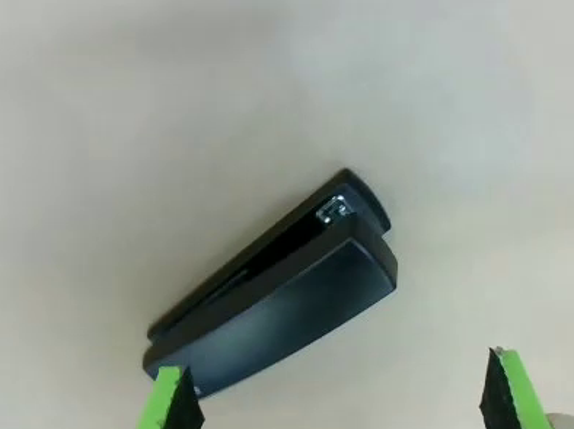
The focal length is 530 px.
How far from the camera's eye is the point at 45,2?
0.19m

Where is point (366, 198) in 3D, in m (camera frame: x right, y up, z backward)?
(0.033, 0.007, -0.221)

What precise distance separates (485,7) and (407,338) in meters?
0.16

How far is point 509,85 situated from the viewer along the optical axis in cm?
21.5

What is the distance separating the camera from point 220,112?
0.698 feet

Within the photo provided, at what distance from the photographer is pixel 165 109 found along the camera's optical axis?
211 mm

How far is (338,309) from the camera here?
185mm

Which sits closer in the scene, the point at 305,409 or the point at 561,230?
the point at 561,230

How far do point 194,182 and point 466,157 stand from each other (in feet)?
0.39

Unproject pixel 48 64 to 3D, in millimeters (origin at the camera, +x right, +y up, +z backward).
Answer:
(-100, 63, -201)

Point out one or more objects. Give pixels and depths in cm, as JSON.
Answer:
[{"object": "black stapler", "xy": [277, 303], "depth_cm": 18.6}]

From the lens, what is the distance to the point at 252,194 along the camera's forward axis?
225 millimetres

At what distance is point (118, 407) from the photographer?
10.26 inches

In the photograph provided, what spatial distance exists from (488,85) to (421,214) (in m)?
0.07

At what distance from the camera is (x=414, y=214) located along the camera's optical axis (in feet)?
0.76

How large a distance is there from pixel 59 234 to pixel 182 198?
0.203 ft

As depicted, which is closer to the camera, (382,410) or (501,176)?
(501,176)

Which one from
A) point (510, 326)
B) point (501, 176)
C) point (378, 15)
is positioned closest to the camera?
point (378, 15)
